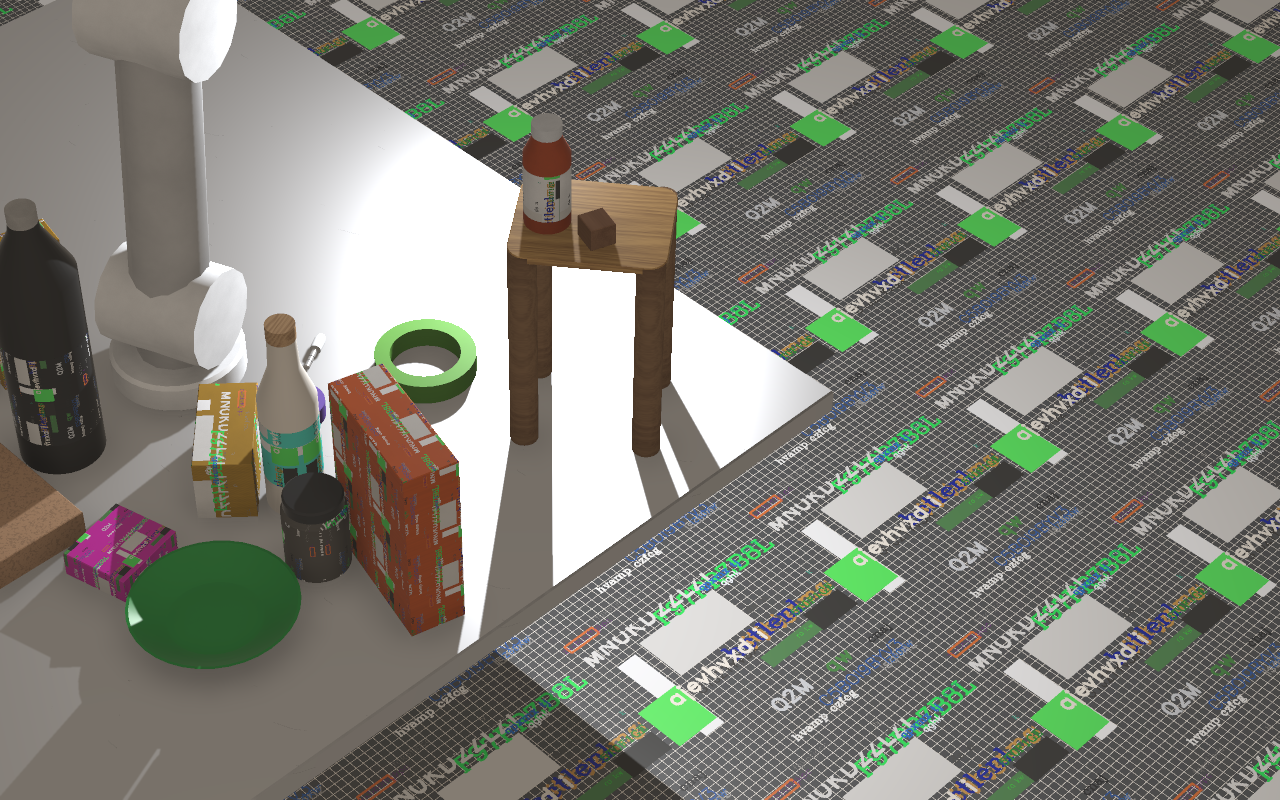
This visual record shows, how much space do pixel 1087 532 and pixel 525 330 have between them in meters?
1.242

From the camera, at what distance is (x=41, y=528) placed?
2.513 meters

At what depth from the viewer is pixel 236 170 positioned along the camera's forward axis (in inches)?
117.90

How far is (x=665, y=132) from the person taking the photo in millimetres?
4183

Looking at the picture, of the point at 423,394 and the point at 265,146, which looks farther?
the point at 265,146

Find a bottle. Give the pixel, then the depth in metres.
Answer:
[46,348], 2.504 metres

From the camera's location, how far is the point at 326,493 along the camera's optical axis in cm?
246.8

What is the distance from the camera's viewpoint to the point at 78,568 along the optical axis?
2497 millimetres

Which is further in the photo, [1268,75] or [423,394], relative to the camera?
[1268,75]

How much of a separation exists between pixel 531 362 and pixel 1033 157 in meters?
1.770

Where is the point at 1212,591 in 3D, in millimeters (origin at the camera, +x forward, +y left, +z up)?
(3452, -770, -258)

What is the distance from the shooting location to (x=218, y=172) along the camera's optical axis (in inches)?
117.77

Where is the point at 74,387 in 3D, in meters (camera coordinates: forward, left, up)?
(2.554, 0.563, 0.012)

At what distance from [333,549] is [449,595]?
125 mm

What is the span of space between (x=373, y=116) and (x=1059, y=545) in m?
1.130

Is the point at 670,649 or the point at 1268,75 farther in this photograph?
the point at 1268,75

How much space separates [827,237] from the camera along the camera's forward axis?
3992 millimetres

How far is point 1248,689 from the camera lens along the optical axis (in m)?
3.325

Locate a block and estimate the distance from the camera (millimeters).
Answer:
(596, 229), 2488 millimeters
